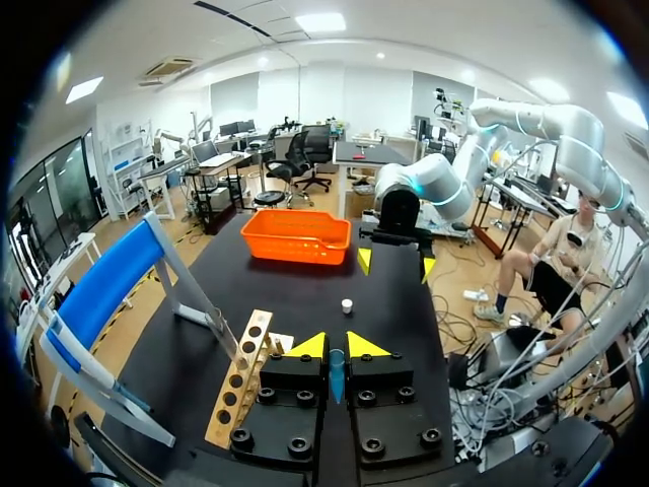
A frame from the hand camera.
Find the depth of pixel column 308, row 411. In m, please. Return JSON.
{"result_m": 0.062}
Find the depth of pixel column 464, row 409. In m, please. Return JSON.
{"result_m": 0.708}
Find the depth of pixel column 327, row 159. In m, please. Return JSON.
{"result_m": 2.843}
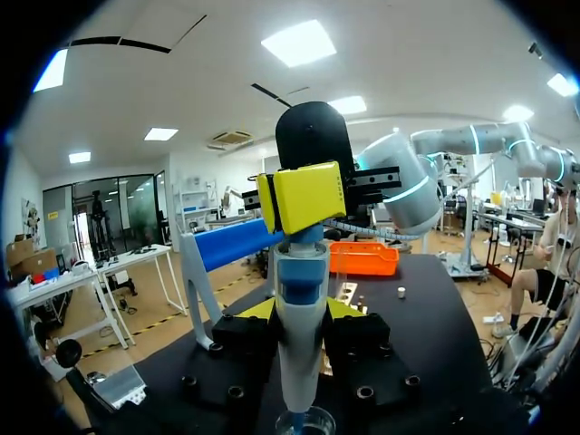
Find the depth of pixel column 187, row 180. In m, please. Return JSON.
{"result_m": 4.185}
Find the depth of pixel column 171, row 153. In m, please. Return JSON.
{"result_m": 3.837}
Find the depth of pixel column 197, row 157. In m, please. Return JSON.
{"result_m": 4.515}
